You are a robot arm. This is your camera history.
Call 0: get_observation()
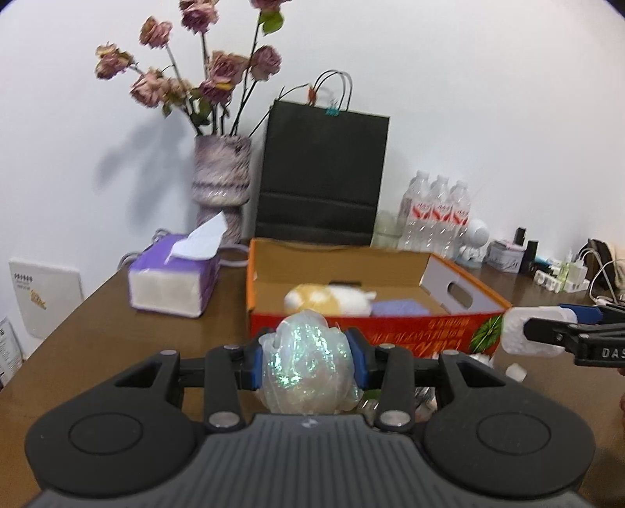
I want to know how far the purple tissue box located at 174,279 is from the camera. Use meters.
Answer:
0.324
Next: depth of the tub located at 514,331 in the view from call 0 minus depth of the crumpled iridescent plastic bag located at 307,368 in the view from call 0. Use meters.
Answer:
0.084
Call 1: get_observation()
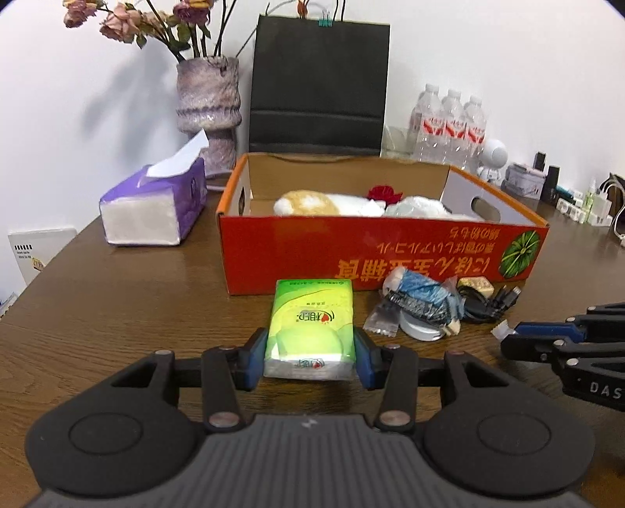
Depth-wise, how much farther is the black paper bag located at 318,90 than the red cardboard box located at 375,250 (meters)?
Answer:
0.251
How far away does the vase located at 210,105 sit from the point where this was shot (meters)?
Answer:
0.455
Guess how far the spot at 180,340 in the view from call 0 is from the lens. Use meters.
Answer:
0.299
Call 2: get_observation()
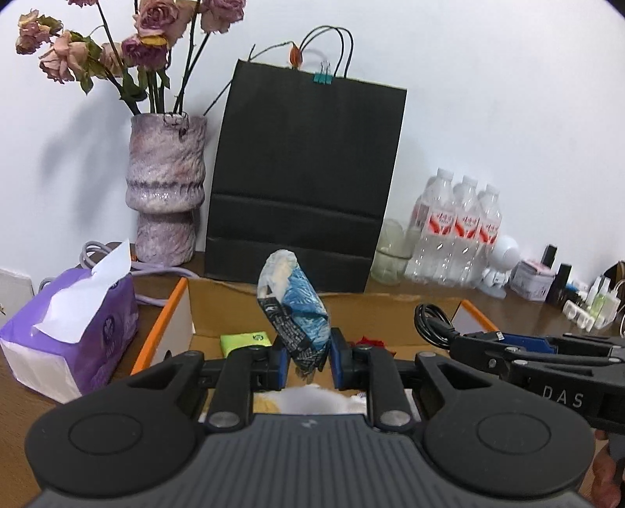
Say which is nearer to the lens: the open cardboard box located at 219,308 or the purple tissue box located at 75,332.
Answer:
purple tissue box
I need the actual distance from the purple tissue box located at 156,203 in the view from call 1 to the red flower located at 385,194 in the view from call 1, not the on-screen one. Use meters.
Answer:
0.284
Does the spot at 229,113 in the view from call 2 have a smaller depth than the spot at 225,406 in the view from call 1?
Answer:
No
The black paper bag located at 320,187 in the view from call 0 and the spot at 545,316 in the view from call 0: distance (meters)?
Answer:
0.492
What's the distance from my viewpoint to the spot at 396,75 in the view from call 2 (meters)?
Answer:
0.439
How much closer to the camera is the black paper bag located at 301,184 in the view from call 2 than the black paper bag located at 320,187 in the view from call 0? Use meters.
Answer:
0.193
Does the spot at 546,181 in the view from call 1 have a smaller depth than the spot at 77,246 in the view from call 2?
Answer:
No
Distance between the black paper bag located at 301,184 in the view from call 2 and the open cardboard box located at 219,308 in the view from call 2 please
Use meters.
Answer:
0.210
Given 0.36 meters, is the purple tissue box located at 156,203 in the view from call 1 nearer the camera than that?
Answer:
Yes
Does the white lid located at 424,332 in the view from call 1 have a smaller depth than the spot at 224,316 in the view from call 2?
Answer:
Yes
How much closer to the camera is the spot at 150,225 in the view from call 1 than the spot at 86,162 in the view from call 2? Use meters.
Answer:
0.164
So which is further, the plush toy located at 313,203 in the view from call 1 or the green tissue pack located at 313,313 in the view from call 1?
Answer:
plush toy
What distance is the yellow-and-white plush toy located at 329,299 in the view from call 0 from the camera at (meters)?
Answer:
0.326
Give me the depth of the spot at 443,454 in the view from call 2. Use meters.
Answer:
0.044
